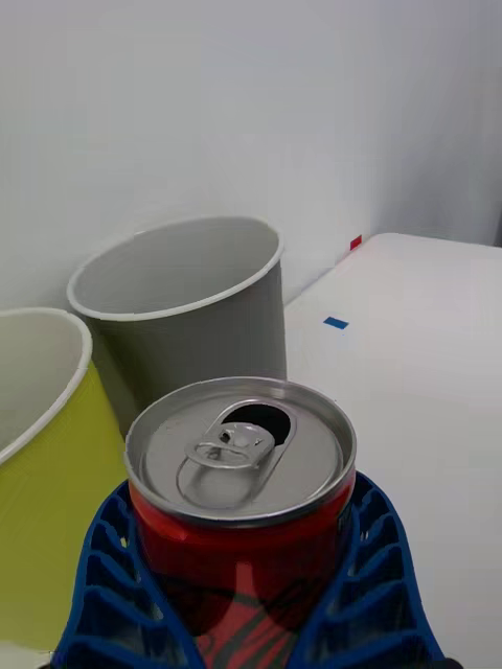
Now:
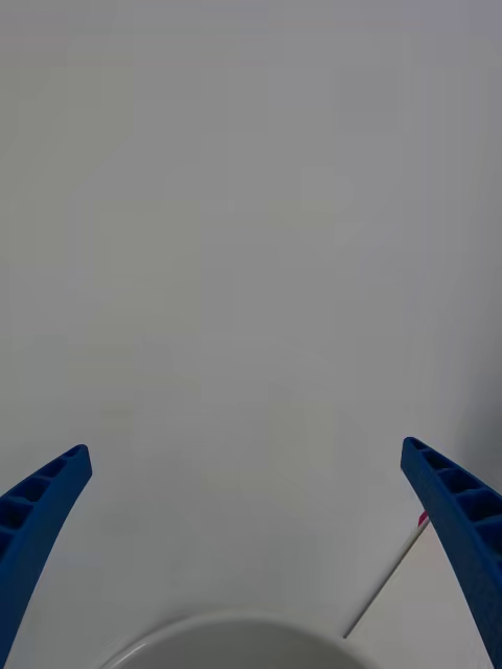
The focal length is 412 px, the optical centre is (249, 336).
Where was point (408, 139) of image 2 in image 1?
out of view
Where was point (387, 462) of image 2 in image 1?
[304, 176]
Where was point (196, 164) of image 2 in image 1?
out of view
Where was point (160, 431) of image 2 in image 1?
[115, 103]
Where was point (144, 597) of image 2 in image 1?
[131, 207]
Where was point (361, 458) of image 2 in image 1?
[276, 164]
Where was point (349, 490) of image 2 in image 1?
[270, 188]
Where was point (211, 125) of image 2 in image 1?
out of view
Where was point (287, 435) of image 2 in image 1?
[204, 128]
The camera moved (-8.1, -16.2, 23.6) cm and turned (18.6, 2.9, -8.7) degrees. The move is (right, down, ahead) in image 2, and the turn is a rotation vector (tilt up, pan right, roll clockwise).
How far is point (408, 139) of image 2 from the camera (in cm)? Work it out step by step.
Same point in image 1: out of view, so can't triangulate
Depth by eye ≈ 34.2 cm
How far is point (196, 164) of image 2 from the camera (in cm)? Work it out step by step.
Same point in image 1: out of view, so can't triangulate
Depth by eye ≈ 20.0 cm
